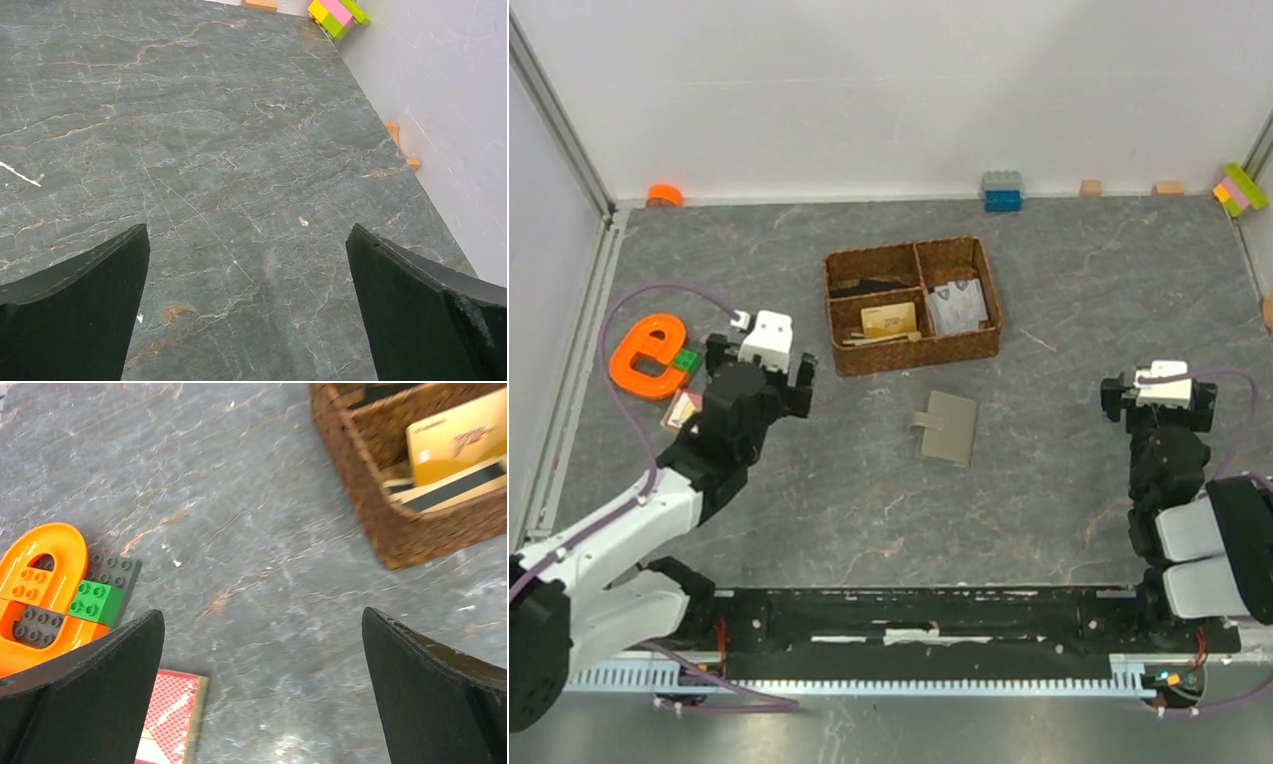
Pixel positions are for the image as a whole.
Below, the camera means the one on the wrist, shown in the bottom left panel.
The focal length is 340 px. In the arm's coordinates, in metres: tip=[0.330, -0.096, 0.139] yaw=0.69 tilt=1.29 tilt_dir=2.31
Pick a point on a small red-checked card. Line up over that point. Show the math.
Small red-checked card: at (173, 712)
Spot straight below the gripper: (296, 661)
Gap right in the image ≈ -0.090 m
Gap up in the image ≈ -0.035 m
Image right, in the arm's axes = (cos(yaw), sin(yaw)) = (cos(0.69), sin(0.69)) = (0.771, 0.637)
Image up, in the arm's axes = (-sin(yaw), cos(yaw)) = (-0.637, 0.771)
Move = gap right · image right + gap up · image up = -0.090 · (0.771, 0.637) + (-0.035) · (-0.637, 0.771) = (-0.047, -0.084) m
Target = tip + move = (0.330, -0.096) + (-0.047, -0.084) = (0.283, -0.180) m
Length of the move = √((-0.047)² + (-0.084)²) = 0.096 m
Lined up before the move (within 0.02 m)? 0.096 ≥ 0.02, so no
